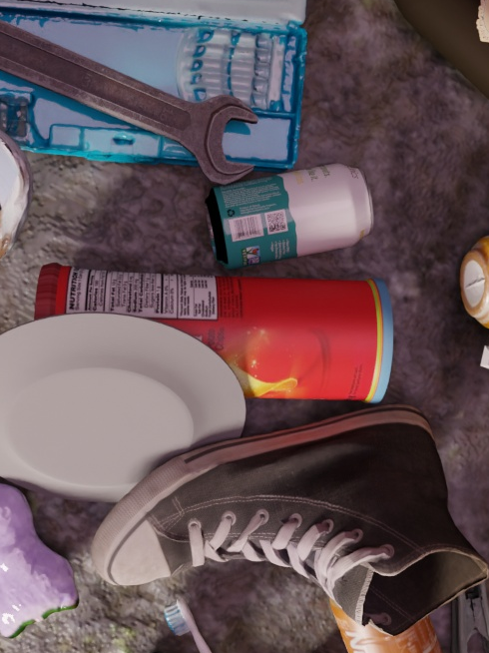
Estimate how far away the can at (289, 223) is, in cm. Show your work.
Opposite edges: (209, 229), (370, 196)
Real size across the view ≈ 10.6 cm
Apparent size = √((370 - 209)² + (229 - 196)²) = 164 px
Focal length ≈ 920 px
Depth = focal length · real size / apparent size = 920 · 10.6 / 164 = 59.5 cm
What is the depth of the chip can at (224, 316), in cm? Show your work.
Opposite edges: (33, 316), (393, 333)
Real size across the view ≈ 22.9 cm
Apparent size = √((393 - 33)² + (333 - 316)²) = 360 px
Depth = focal length · real size / apparent size = 920 · 22.9 / 360 = 58.5 cm
